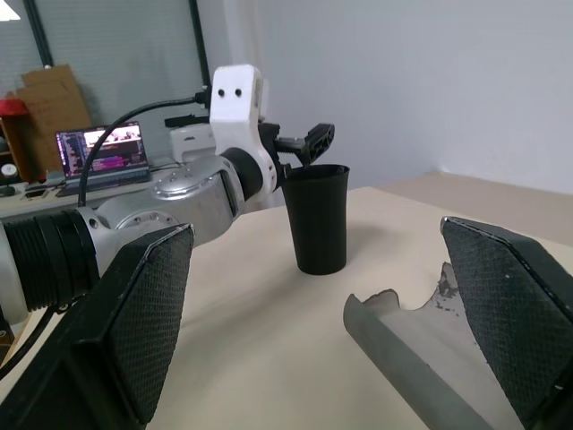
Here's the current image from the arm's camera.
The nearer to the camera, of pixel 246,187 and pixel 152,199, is pixel 152,199.
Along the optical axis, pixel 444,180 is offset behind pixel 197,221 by 46 cm.
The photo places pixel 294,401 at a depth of 24 cm.
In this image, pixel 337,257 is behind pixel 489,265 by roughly 33 cm.
